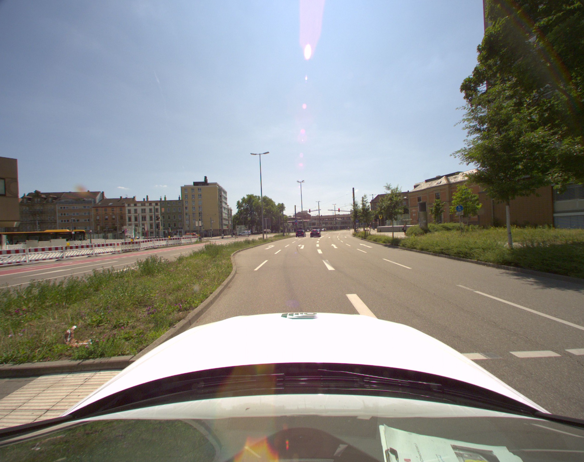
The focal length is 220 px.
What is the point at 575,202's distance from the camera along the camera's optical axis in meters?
19.6

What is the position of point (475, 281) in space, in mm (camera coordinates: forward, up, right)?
(6117, -1430, 5018)

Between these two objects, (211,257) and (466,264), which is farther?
(211,257)

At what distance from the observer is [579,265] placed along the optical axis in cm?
570

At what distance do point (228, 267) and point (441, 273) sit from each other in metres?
7.78

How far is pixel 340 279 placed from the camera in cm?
683

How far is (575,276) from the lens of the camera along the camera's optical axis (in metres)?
5.82

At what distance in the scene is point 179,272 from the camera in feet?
26.3

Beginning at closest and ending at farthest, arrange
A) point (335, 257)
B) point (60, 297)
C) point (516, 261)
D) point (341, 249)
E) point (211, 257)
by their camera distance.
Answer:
point (60, 297)
point (516, 261)
point (335, 257)
point (211, 257)
point (341, 249)

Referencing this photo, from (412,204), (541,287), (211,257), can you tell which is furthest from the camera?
(412,204)

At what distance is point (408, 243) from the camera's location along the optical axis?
49.9 feet

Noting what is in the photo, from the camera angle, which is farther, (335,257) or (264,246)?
(264,246)

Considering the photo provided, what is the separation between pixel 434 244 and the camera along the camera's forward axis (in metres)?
12.4

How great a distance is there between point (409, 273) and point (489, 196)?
4412mm

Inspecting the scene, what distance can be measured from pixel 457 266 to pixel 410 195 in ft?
211

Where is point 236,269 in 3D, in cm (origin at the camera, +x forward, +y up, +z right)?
(874, -155, -238)

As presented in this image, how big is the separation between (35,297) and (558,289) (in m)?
12.1

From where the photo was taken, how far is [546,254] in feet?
21.7

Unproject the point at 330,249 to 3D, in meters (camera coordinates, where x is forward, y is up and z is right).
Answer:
(17.27, -1.53, 2.75)

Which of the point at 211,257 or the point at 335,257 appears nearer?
the point at 335,257

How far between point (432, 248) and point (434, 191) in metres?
54.9

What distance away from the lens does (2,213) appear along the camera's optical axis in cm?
1608

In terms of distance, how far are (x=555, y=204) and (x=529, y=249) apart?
21565 millimetres
